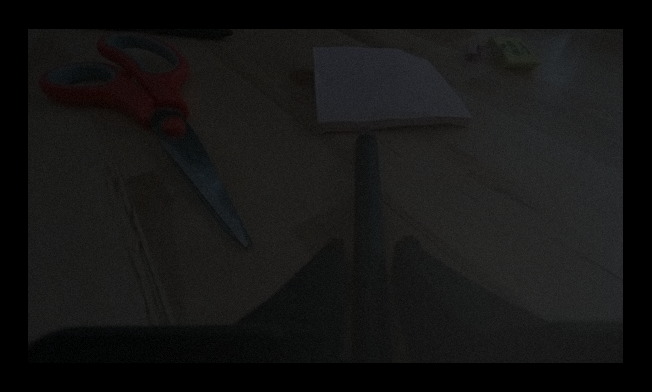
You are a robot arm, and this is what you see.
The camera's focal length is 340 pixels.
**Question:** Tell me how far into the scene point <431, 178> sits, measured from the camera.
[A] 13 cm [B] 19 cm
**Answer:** [A]

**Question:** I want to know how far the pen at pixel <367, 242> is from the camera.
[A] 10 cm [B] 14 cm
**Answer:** [A]

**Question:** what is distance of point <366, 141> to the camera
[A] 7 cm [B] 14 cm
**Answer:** [B]

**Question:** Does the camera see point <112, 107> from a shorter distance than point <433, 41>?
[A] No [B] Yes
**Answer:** [B]

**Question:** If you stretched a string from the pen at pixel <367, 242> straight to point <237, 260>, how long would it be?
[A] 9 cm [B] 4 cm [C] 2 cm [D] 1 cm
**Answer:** [B]

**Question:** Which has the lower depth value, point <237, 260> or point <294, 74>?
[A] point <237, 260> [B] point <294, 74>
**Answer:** [A]

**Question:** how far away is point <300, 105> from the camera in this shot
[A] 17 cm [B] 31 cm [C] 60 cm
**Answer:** [A]

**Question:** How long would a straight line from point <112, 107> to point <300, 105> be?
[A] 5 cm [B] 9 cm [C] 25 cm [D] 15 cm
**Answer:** [B]

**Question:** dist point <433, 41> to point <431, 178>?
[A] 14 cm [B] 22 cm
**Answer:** [A]

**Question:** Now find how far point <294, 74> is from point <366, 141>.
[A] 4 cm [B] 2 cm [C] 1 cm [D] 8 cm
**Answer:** [D]

